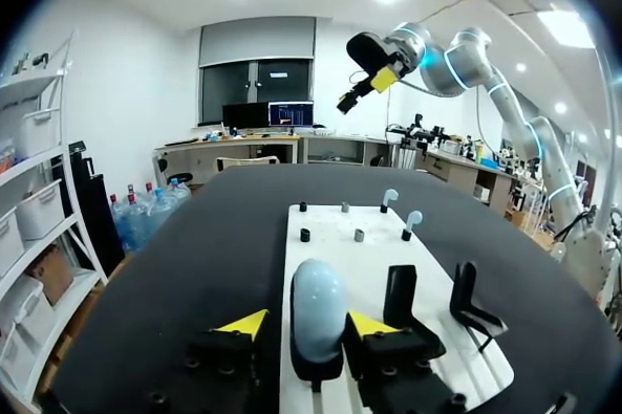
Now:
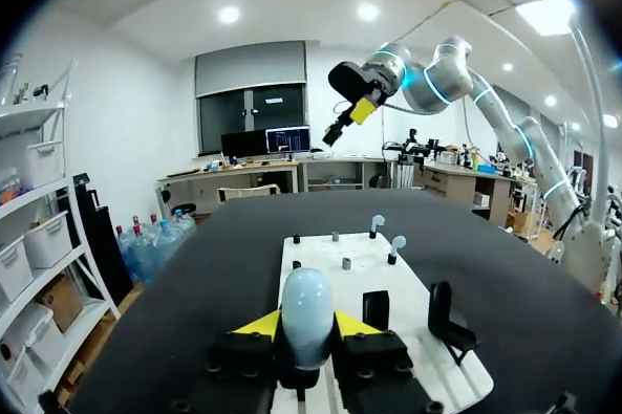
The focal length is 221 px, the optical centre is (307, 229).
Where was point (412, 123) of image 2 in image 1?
[418, 108]
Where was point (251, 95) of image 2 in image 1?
[256, 68]
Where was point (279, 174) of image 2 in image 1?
[279, 147]
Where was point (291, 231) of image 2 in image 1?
[296, 199]
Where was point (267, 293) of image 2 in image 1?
[272, 264]
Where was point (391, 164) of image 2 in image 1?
[394, 146]
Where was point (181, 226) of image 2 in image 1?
[177, 195]
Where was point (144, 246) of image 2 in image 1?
[137, 215]
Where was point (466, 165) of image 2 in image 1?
[469, 156]
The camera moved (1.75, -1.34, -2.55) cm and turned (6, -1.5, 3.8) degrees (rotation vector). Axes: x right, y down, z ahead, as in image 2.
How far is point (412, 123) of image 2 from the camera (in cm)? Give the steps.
Same point in image 1: (418, 108)
Lens distortion: too large to triangulate
Estimated depth ≈ 263.8 cm
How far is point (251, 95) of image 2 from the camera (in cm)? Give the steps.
Same point in image 1: (256, 68)
Lens distortion: too large to triangulate
Estimated depth ≈ 255.8 cm
